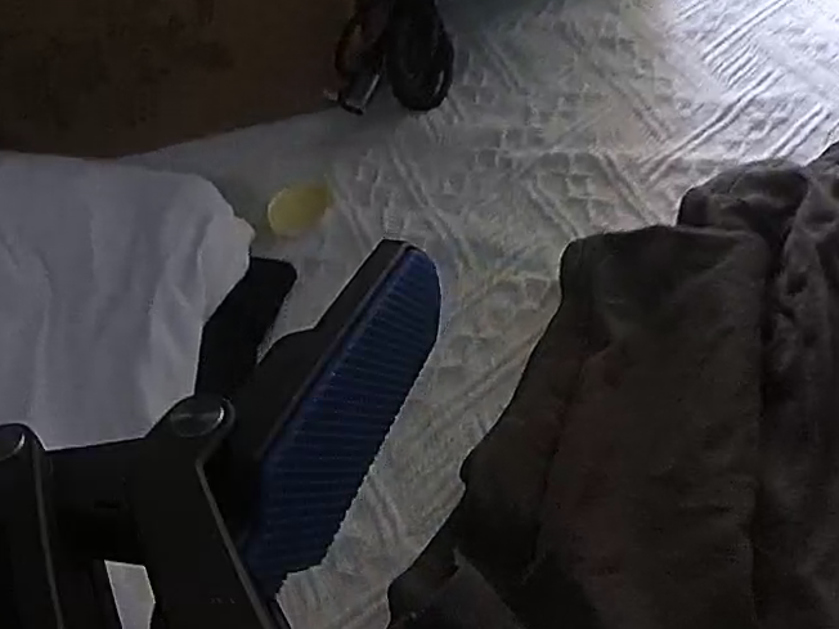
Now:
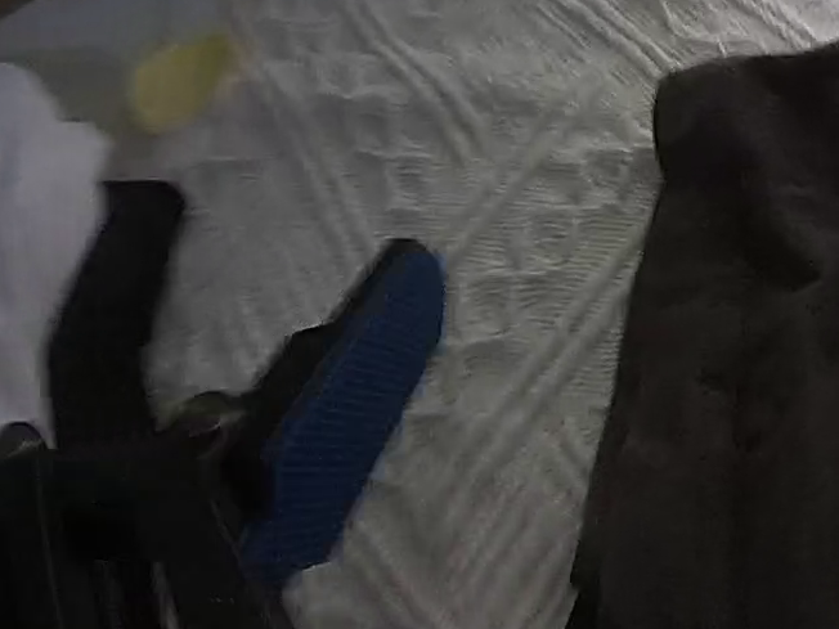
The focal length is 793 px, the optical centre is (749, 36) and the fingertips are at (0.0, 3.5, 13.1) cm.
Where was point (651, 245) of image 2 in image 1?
[547, 330]
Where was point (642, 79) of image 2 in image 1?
[564, 243]
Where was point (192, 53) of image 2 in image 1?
[306, 192]
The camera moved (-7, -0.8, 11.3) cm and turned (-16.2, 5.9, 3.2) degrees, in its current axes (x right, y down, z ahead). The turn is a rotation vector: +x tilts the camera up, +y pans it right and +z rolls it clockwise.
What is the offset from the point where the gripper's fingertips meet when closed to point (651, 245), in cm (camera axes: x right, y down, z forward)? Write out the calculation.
Match in image 1: (547, 330)
Lens distortion: too large to triangulate
Depth ≈ 13.6 cm
Right of the camera = (x - centre x) × depth / focal length = (651 - 749) × 13.6 / 793 = -1.7 cm
Down from the camera = (y - centre y) × depth / focal length = (245 - 36) × 13.6 / 793 = 3.6 cm
Offset = (right, down, depth) - fingertips = (-1.7, 3.6, 13.6) - (0.0, 3.5, 13.1) = (-1.7, 0.1, 0.5) cm
Between the fingers? yes
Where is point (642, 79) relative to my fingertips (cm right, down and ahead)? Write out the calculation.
Match in image 1: (564, 243)
Lens distortion: small
With the camera's turn undone = (564, 243) rotated by (16.2, -5.9, -3.2) degrees = (489, 29)
Shift in x = 489 - 642 = -153 px
Pixels from centre = 489 - 749 = -260 px
Depth = (focal length × move right - pixels from centre × move ahead) / shift = (793 × (-7) - (-260) × 11.3) / (-153) = (-5551 - (-2938)) / (-153) = -2613 / (-153) = 17.1 cm
Right of the camera = (x - centre x) × depth / focal length = (642 - 749) × 17.1 / 793 = -2.3 cm
Down from the camera = (y - centre y) × depth / focal length = (79 - 36) × 17.1 / 793 = 0.9 cm
Offset = (right, down, depth) - fingertips = (-2.3, 0.9, 17.1) - (0.0, 3.5, 13.1) = (-2.3, -2.6, 4.0) cm
Between the fingers? no
